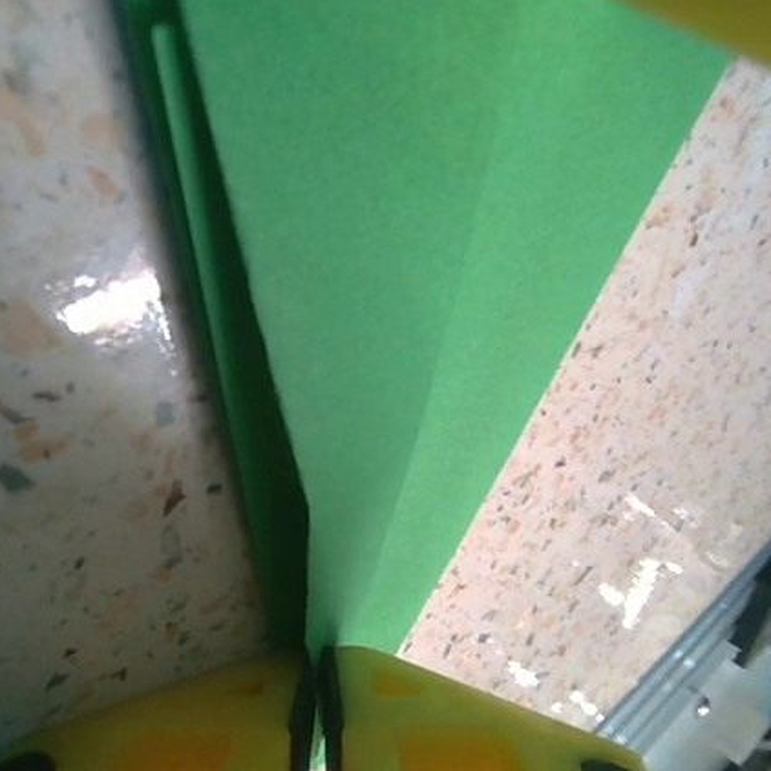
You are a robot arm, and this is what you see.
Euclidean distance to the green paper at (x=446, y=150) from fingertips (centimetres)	6.6
